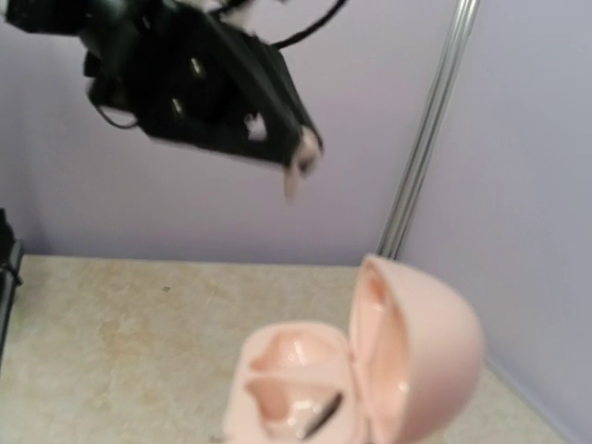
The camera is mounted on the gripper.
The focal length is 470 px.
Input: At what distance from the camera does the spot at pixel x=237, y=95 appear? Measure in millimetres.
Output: 234 millimetres
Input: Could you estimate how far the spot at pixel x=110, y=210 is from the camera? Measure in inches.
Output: 30.4 inches
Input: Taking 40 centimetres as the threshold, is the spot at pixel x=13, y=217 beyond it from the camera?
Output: Yes
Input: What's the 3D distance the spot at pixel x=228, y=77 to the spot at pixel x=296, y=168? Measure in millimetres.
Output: 62 millimetres
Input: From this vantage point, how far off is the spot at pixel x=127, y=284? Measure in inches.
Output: 27.6 inches
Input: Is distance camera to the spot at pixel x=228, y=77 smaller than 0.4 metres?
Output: Yes
